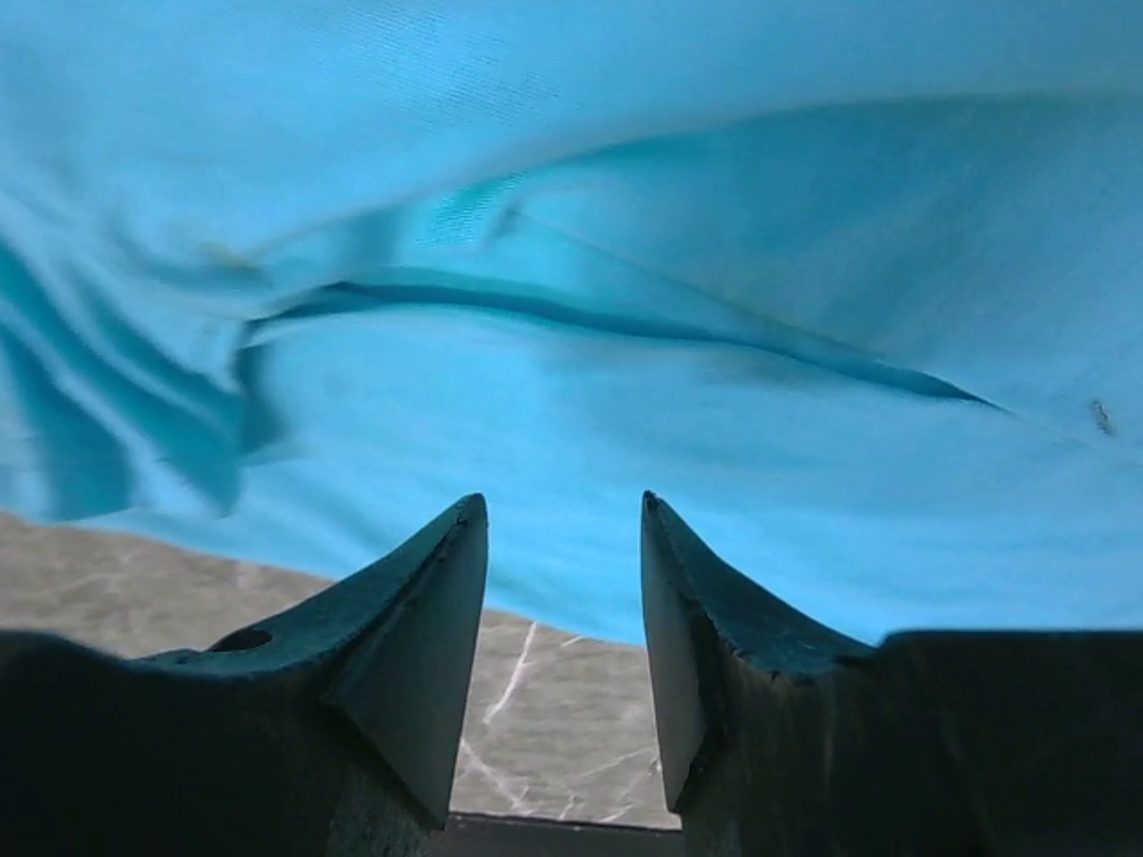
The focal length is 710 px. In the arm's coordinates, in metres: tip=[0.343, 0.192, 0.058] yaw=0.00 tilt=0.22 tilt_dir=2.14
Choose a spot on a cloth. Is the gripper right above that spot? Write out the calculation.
Cloth: at (783, 266)
Where the gripper would land: (584, 403)
Gap right in the image ≈ 0.042 m
Gap up in the image ≈ 0.040 m
Image right, in the arm's axes = (cos(yaw), sin(yaw)) = (cos(0.00), sin(0.00)) = (1.000, 0.000)
Image up, in the arm's axes = (-sin(yaw), cos(yaw)) = (0.000, 1.000)
Move = gap right · image right + gap up · image up = 0.042 · (1.000, 0.000) + 0.040 · (0.000, 1.000) = (0.042, 0.040) m
New position = tip + move = (0.343, 0.192) + (0.042, 0.040) = (0.385, 0.232) m
Length of the move = √(0.042² + 0.040²) = 0.058 m
Lined up (within 0.02 m)? 0.058 ≥ 0.02, so no
